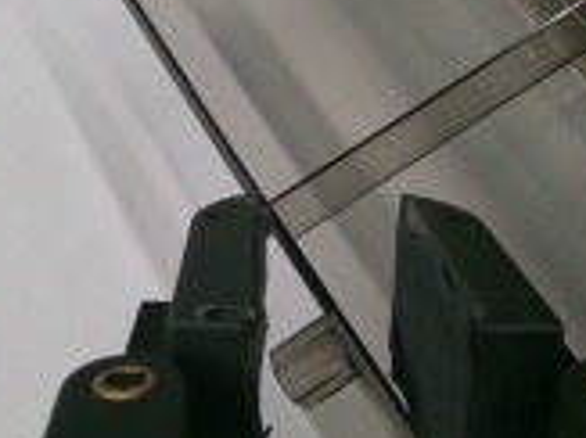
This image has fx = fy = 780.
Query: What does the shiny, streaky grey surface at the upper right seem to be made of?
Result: Metal
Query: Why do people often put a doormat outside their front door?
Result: So that people can wipe dirt off their shoes before going inside.
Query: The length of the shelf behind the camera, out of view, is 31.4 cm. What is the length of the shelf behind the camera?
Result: 31.4 cm
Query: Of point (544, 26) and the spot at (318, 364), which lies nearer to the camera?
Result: The spot at (318, 364).
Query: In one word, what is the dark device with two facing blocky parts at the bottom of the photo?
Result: Gripper
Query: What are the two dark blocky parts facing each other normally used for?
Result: They close together to grasp and hold things.
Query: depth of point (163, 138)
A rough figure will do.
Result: 18cm.
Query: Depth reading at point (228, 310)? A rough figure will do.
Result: 8cm.
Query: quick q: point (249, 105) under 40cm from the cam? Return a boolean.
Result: True
